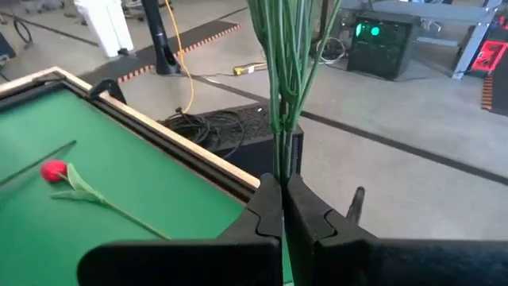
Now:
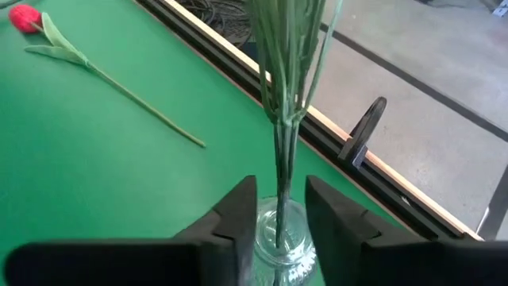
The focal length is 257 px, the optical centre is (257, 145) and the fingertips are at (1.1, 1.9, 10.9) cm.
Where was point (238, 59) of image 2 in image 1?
[235, 176]
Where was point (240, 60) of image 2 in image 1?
[237, 177]
